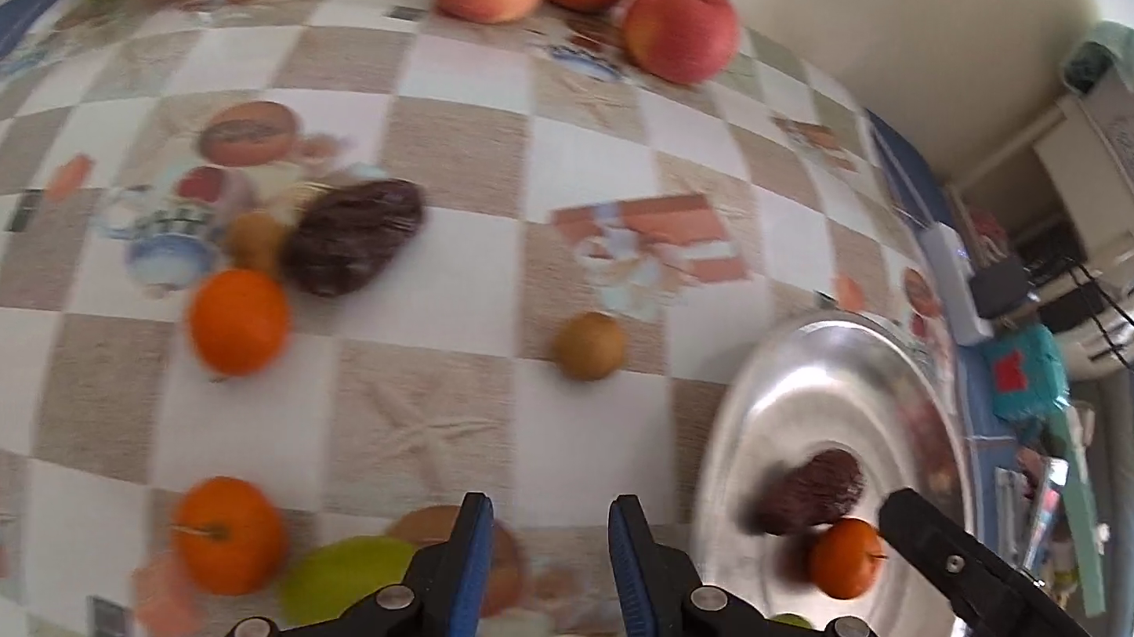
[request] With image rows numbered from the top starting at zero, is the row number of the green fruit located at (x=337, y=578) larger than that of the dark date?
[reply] Yes.
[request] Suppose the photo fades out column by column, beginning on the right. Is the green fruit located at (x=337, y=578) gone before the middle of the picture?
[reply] No.
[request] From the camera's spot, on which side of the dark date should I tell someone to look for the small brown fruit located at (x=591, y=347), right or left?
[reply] Right.
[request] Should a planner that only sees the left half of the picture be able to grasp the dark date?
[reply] Yes.
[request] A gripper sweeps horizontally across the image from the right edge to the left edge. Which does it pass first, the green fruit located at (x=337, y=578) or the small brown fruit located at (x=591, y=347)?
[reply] The small brown fruit.
